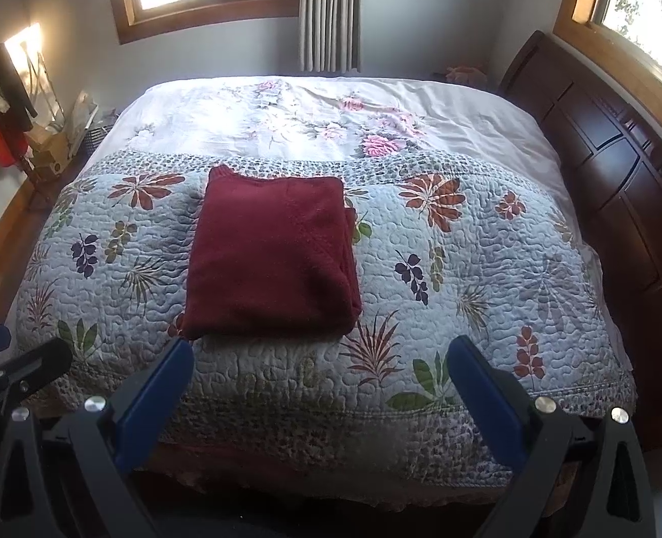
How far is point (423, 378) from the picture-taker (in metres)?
0.424

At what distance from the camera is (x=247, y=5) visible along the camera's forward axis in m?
1.353

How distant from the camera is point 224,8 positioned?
1349mm

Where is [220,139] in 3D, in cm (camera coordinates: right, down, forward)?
(-39.7, -46.7, 100.0)

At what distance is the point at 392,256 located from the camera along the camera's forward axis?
1.671 ft

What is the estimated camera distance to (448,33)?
145.4cm

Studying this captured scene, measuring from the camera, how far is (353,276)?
1.479 feet

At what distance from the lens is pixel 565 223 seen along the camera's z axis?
60.6cm

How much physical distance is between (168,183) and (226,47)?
1.686 metres

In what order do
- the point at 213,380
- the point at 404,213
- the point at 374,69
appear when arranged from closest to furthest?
the point at 213,380 → the point at 404,213 → the point at 374,69

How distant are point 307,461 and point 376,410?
0.147m

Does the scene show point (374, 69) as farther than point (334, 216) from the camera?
Yes

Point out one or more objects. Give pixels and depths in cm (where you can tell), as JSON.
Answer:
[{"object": "white floral sheet", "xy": [298, 114], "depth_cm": 108.7}, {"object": "dark wooden headboard", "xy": [623, 205]}, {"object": "pale quilt", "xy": [446, 276], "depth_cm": 56.1}]

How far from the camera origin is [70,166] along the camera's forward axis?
1.864m

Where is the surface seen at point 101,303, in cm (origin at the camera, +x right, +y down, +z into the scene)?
(-39.5, 6.5, 42.8)

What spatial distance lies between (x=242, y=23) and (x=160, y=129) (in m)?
1.065

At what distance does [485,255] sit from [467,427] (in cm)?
33.3

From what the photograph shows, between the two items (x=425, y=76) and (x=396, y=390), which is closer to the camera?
(x=396, y=390)
